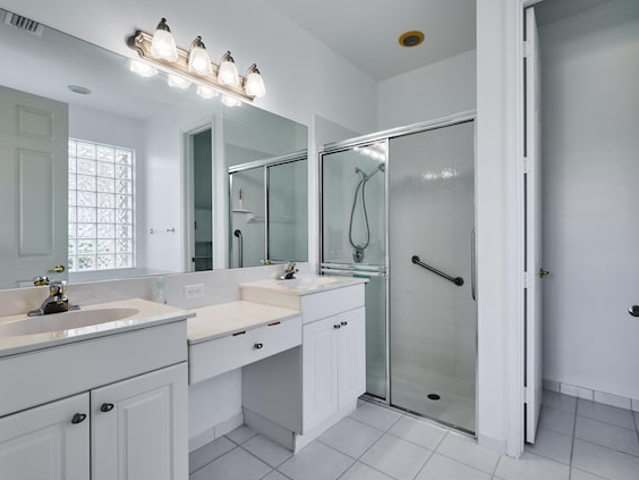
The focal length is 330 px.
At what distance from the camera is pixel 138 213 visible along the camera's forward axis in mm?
1695

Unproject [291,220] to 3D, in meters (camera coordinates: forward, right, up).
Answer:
(2.45, -0.20, 0.14)

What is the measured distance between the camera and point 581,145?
7.46ft

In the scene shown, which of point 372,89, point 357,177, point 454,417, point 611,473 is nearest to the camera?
point 611,473

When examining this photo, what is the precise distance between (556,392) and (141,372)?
278cm

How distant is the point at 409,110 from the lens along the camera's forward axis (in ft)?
10.1

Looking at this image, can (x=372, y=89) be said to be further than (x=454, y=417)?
Yes

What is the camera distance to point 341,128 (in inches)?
110

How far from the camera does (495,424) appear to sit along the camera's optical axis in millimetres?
1757

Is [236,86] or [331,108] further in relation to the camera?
[331,108]

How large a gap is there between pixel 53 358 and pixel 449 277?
204 centimetres

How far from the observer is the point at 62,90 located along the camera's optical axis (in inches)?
57.0

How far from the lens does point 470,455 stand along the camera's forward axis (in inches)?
67.9

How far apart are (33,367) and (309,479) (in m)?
1.26

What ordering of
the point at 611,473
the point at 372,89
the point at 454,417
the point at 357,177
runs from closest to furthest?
the point at 611,473, the point at 454,417, the point at 357,177, the point at 372,89

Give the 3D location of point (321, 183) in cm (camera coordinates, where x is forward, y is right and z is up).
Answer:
(258, 2, 44)

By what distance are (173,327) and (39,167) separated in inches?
34.2

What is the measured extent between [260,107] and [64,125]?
105cm

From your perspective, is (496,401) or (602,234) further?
(602,234)

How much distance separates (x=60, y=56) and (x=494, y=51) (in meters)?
2.03

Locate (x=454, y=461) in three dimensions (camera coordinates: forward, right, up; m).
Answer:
(1.69, 0.70, -1.13)

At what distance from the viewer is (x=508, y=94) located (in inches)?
65.7

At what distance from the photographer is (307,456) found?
5.78 feet
